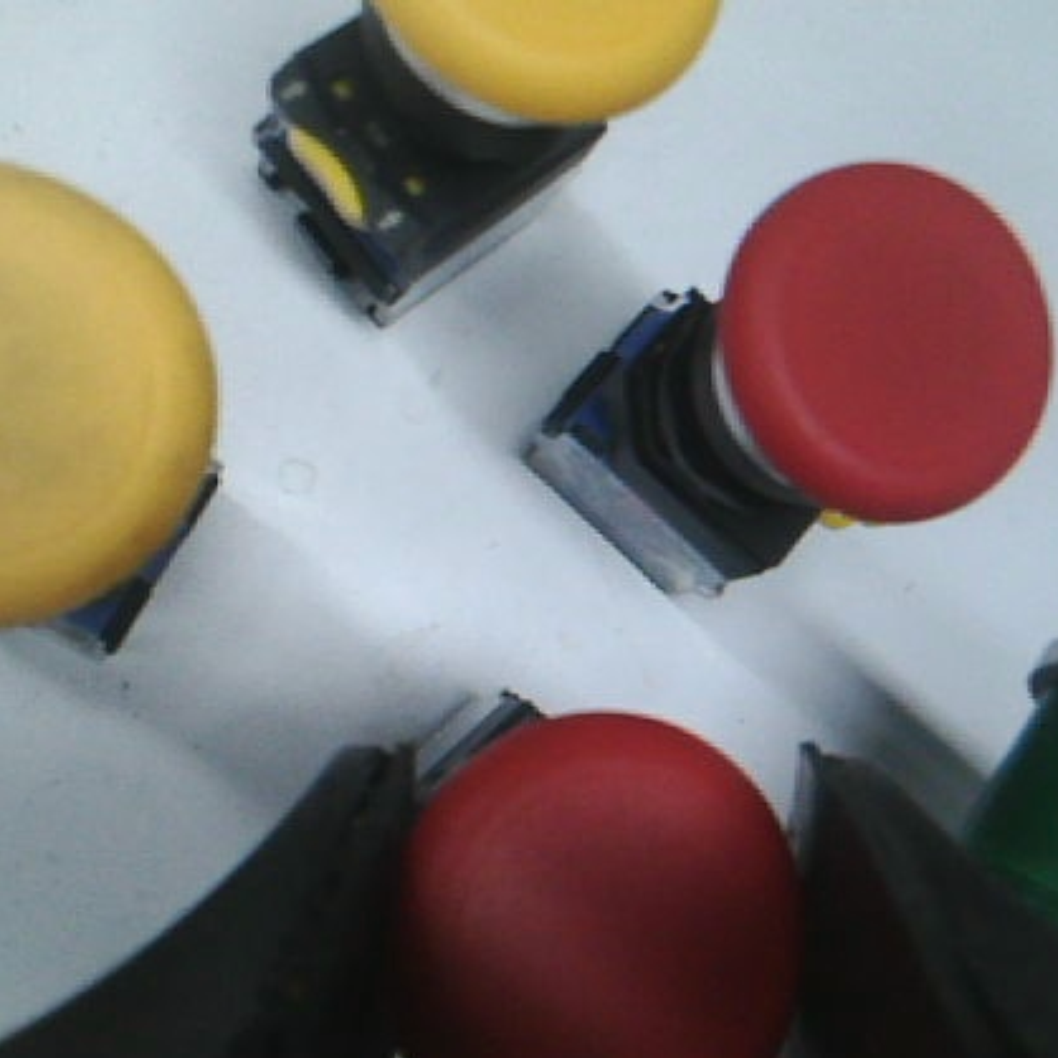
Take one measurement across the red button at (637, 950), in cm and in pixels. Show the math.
Physical size ≈ 3.6 cm
Edge pixels: (389, 915), (795, 973)
Size in the image = √((795 - 389)² + (973 - 915)²) = 410 px
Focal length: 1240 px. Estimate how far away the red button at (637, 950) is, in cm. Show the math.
Distance = focal length · physical size / size in the image = 1240 · 3.6 / 410 = 10.9 cm
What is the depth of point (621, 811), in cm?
10.7
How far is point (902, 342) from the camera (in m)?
0.128
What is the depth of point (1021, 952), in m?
0.085
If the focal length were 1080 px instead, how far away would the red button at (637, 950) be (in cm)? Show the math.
Distance = focal length · physical size / size in the image = 1080 · 3.6 / 410 = 9.5 cm
